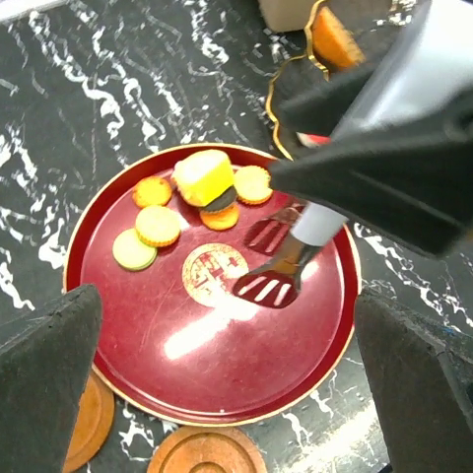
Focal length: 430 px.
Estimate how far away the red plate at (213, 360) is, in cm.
44.2
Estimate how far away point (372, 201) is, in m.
0.171
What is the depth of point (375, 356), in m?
0.126
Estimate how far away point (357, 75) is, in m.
0.182
